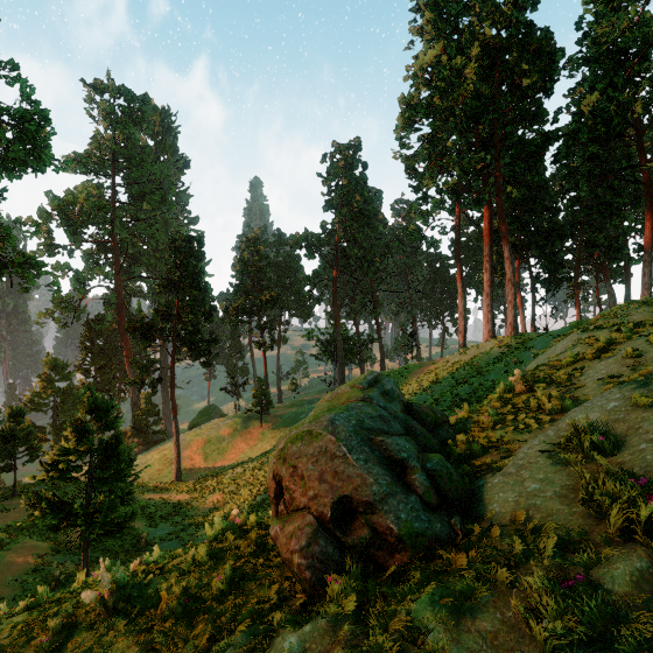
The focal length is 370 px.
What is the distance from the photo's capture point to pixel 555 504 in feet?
16.1

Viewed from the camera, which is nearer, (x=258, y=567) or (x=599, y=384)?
(x=258, y=567)

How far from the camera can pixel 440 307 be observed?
225ft

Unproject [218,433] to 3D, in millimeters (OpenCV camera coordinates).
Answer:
(-12670, 12464, 42865)

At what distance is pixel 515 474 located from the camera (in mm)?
5880

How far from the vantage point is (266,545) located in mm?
6735

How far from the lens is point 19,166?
28421 mm

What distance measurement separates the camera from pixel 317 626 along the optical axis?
4020mm

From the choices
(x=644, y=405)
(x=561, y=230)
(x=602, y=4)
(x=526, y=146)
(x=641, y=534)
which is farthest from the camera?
(x=561, y=230)

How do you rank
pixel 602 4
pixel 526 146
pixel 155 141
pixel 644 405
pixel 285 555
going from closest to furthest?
pixel 285 555, pixel 644 405, pixel 602 4, pixel 526 146, pixel 155 141

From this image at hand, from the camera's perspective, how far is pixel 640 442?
16.8 feet

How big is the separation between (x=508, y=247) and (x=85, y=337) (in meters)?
58.3

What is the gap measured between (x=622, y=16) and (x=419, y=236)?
30977 millimetres

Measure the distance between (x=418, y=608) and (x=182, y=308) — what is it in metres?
35.0

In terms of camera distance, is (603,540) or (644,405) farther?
(644,405)

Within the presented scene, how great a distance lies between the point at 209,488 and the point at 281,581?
1116 inches

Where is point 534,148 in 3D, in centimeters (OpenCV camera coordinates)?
(1719, -1474, 3188)

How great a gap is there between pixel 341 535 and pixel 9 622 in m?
5.95

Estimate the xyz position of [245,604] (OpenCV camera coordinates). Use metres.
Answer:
(-1.17, 3.96, 5.21)

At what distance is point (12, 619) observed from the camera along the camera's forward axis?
6.23 metres

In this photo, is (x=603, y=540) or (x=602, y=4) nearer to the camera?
(x=603, y=540)

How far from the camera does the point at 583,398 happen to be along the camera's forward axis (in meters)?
8.19

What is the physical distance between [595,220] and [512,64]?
19058 mm
